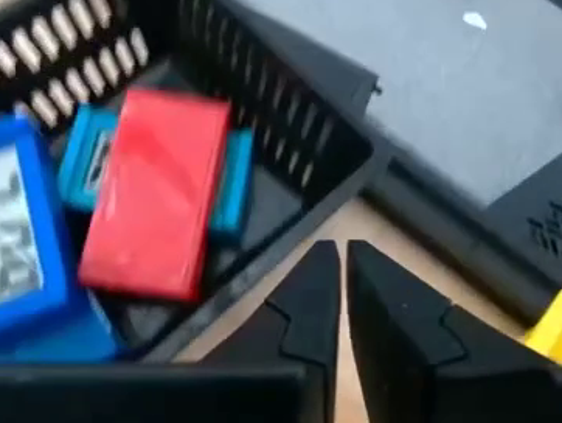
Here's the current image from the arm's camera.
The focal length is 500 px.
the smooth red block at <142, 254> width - 33 mm.
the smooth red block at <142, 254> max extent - 66 mm.
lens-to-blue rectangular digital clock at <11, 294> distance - 142 mm.
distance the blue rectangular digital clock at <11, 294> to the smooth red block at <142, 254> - 37 mm.
